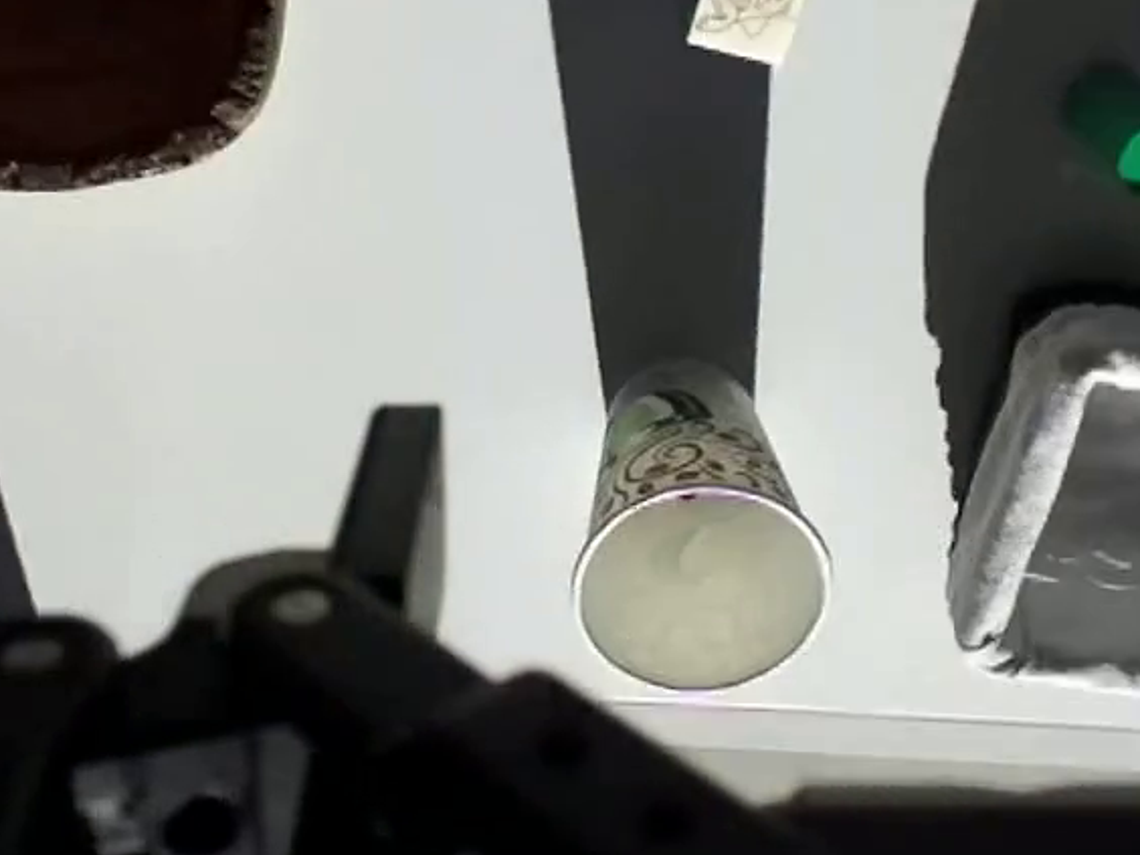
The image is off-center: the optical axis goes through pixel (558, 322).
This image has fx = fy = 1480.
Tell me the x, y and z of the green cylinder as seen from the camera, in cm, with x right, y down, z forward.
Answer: (19.0, -6.3, 48.6)
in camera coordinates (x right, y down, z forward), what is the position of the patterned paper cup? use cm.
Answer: (4.9, 7.6, 51.4)
